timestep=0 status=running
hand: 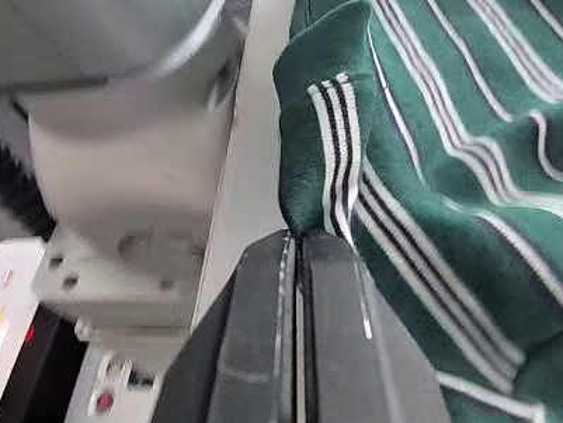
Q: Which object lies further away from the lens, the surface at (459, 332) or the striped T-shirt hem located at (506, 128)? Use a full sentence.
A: Of the surface at (459, 332) and the striped T-shirt hem located at (506, 128), the one sitting further away is the striped T-shirt hem located at (506, 128).
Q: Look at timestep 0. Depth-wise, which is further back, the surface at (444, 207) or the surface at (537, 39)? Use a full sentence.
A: From the camera's viewpoint, the farther of the surface at (444, 207) and the surface at (537, 39) is the surface at (537, 39).
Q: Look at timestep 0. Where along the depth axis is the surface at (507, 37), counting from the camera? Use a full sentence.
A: The z-distance from the camera to the surface at (507, 37) is 16.3 centimeters.
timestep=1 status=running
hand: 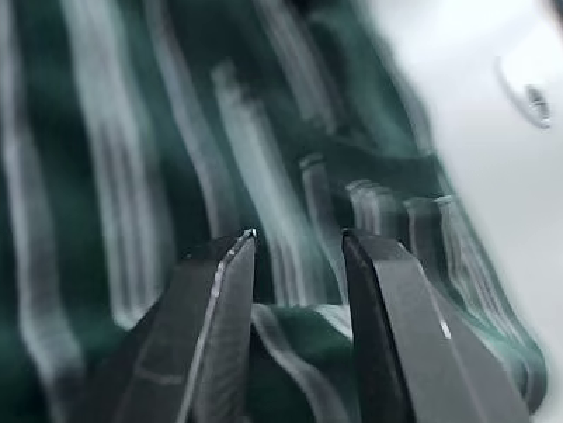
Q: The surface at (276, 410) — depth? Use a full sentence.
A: The camera sees the surface at (276, 410) at a depth of 9.5 centimeters.
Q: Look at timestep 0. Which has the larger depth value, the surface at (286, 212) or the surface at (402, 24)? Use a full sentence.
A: For the surface at (286, 212) versus the surface at (402, 24), the deeper object is the surface at (402, 24).
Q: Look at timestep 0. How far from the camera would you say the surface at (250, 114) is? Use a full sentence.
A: The surface at (250, 114) lies at roughly 18.2 centimeters from the camera.
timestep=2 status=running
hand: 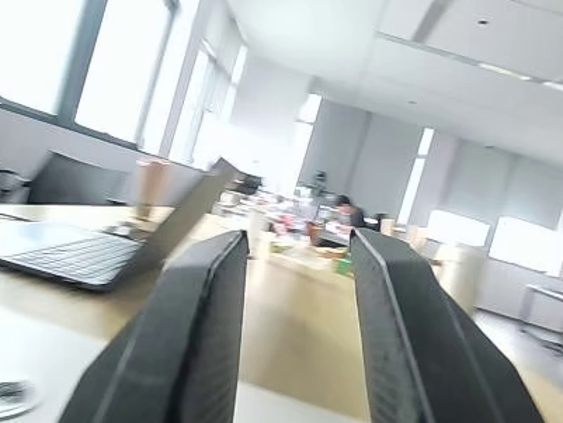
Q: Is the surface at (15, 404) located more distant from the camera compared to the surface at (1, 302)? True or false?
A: False
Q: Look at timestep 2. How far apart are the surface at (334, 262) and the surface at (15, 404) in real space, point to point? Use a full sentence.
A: The 3D distance between the surface at (334, 262) and the surface at (15, 404) comes to 121.9 centimeters.
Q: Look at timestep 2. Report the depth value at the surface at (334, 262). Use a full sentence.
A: The camera sees the surface at (334, 262) at a depth of 143.4 centimeters.
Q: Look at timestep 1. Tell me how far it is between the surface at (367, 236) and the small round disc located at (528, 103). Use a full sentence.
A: Going straight from the surface at (367, 236) to the small round disc located at (528, 103) covers 31.3 centimeters.
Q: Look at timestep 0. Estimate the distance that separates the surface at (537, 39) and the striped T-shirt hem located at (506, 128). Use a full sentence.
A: In the real scene, the surface at (537, 39) and the striped T-shirt hem located at (506, 128) are separated by 4.7 centimeters, point to point.
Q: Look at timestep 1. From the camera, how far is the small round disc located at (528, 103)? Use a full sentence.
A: The estimated depth of the small round disc located at (528, 103) from the camera is 33.0 centimeters.
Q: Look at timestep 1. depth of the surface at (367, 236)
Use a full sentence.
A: The surface at (367, 236) has a depth from the camera of 8.4 centimeters.
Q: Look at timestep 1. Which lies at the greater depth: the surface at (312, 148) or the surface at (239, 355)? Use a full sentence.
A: Of the surface at (312, 148) and the surface at (239, 355), the camera is farther from the surface at (312, 148).
